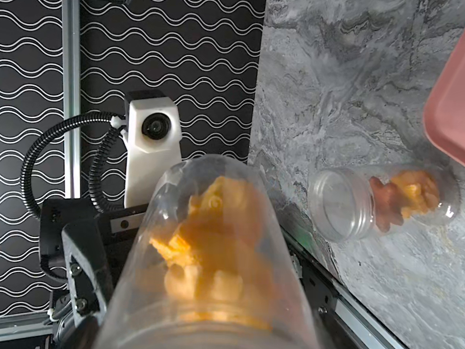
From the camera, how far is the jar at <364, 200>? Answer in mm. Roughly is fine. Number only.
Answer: 278
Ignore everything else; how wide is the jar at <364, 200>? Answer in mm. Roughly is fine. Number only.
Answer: 66
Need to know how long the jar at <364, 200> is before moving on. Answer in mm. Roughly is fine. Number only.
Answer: 145
